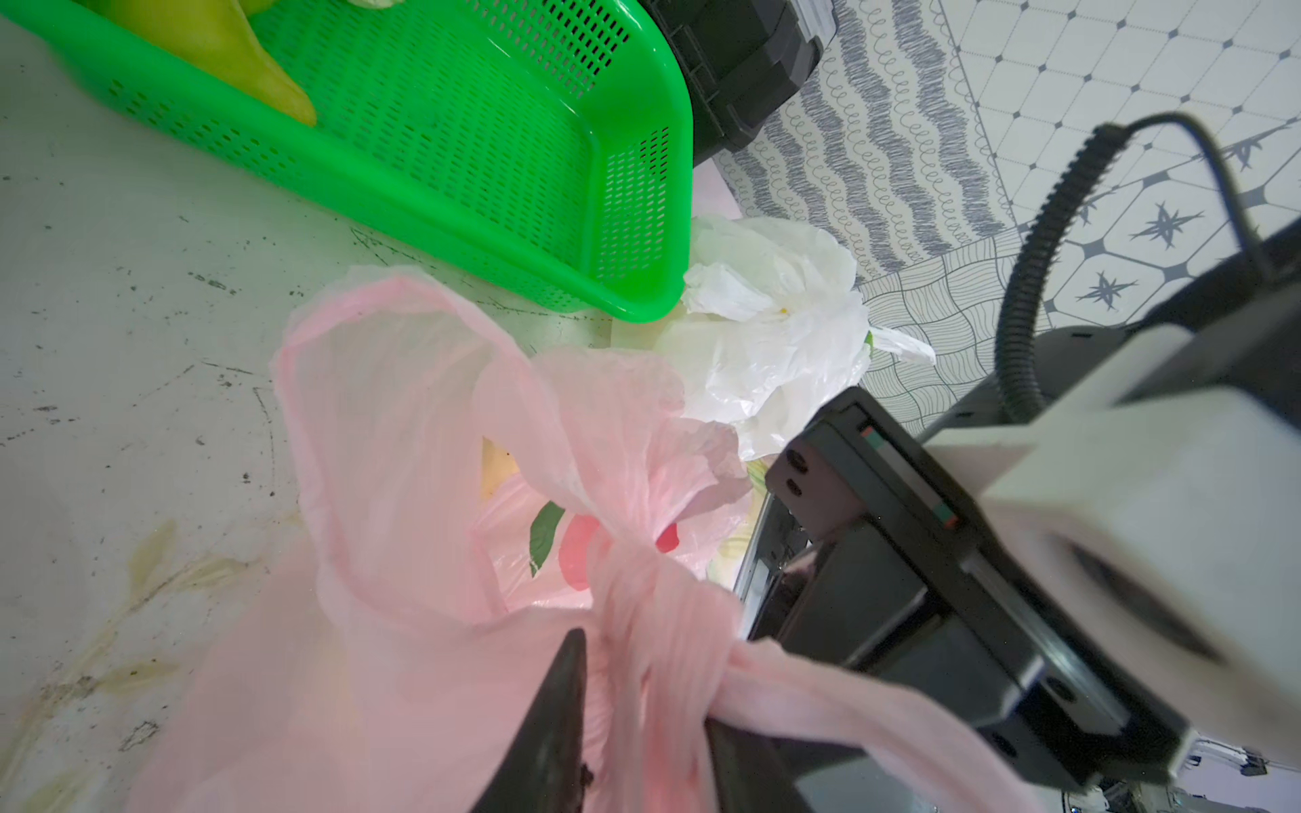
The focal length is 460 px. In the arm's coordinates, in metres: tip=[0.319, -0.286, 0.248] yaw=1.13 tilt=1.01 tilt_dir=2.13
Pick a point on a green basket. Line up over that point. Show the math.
Green basket: pixel (499, 139)
Where the gripper would land: (641, 653)
Offset right in the image ≈ 0.035 m, ignoring height (the point only appears left of the landing spot because of the viewpoint)
Offset up in the image ≈ 0.325 m
Image right, in the arm's axes = (cos(yaw), sin(yaw)) = (cos(1.13), sin(1.13)) = (0.427, 0.904)
Image up, in the arm's axes = (-sin(yaw), cos(yaw)) = (-0.904, 0.427)
Move = offset right * image right + offset up * image up = 0.035 * (0.427, 0.904) + 0.325 * (-0.904, 0.427) = (-0.279, 0.170) m
New position = tip + move = (0.319, -0.286) + (-0.279, 0.170) = (0.040, -0.116) m
Distance to move = sqrt((-0.279)^2 + 0.170^2) = 0.327 m
Lined up before the move (within 0.02 m)? 0.327 >= 0.02, so no
